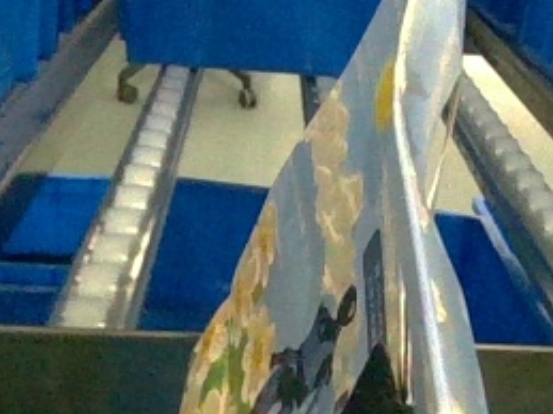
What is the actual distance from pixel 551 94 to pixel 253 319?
0.692m

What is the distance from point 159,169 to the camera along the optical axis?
2.110ft

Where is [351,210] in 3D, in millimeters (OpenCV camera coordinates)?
(11, 0, 122)

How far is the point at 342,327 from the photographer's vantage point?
0.118m

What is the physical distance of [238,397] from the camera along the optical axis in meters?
0.176

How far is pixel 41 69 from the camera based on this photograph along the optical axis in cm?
73.1

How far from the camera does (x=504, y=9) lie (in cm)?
96.2

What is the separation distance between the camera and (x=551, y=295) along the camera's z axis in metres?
0.550

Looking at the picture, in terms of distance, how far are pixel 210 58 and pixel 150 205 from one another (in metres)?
0.259

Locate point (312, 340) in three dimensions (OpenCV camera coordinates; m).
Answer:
(0.006, 0.021, 0.134)

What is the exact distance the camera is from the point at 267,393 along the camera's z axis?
0.509 feet

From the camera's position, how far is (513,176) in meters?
0.677

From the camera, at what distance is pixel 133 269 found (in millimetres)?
501

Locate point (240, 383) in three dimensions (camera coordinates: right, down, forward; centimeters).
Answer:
(-0.7, 3.6, 17.8)
